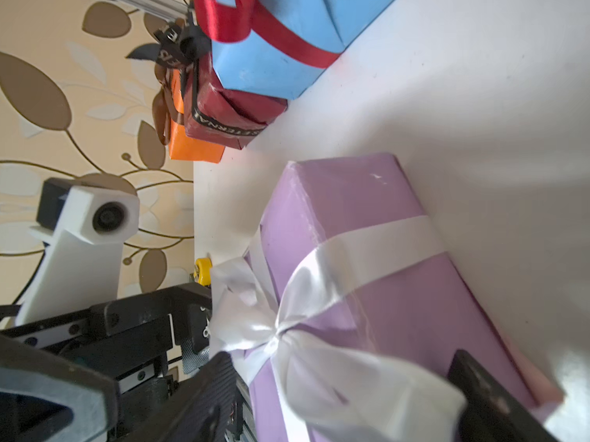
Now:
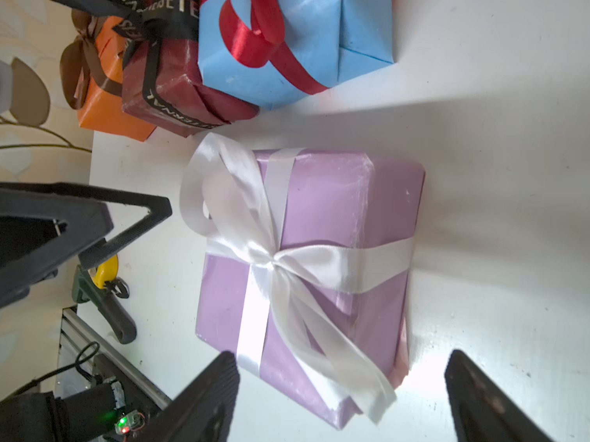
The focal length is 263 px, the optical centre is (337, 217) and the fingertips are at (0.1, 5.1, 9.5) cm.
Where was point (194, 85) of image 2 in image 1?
[219, 91]
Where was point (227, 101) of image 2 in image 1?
[252, 100]
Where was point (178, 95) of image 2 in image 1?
[213, 106]
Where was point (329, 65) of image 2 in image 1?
[322, 22]
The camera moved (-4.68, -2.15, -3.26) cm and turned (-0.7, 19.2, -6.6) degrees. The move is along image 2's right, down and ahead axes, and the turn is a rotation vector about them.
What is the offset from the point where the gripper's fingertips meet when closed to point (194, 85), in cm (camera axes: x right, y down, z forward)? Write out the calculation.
In image 1: (219, 91)
Lens distortion: small
With the camera's turn undone = (219, 91) rotated by (0.7, -19.2, 6.6) degrees = (109, 34)
Parallax in x = 109 - 194 = -85 px
Pixels from centre = 109 - 337 = -228 px
Depth = (focal length × move right - pixels from centre × move ahead) / parallax = (263 × (-4.68) - (-228) × (-3.26)) / (-85) = (-1230.84 - 743.28) / (-85) = -1974.12 / (-85) = 23.2 cm
Right of the camera ≈ -12.7 cm
Down from the camera ≈ -10.9 cm
Offset = (right, down, depth) - fingertips = (-12.7, -10.9, 23.2) - (0.1, 5.1, 9.5) = (-12.8, -16.0, 13.7) cm
Would the fingertips close on that exact spot? no
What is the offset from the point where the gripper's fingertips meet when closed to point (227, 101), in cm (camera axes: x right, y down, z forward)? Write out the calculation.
In image 1: (252, 100)
Lens distortion: small
With the camera's turn undone = (252, 100) rotated by (0.7, -19.2, 6.6) degrees = (156, 58)
Parallax in x = 156 - 227 = -71 px
Pixels from centre = 156 - 337 = -181 px
Depth = (focal length × move right - pixels from centre × move ahead) / parallax = (263 × (-4.68) - (-181) × (-3.26)) / (-71) = (-1230.84 - 590.06) / (-71) = -1820.9 / (-71) = 25.6 cm
Right of the camera ≈ -10.7 cm
Down from the camera ≈ -10.5 cm
Offset = (right, down, depth) - fingertips = (-10.7, -10.5, 25.6) - (0.1, 5.1, 9.5) = (-10.8, -15.6, 16.1) cm
Would the fingertips close on that exact spot? no
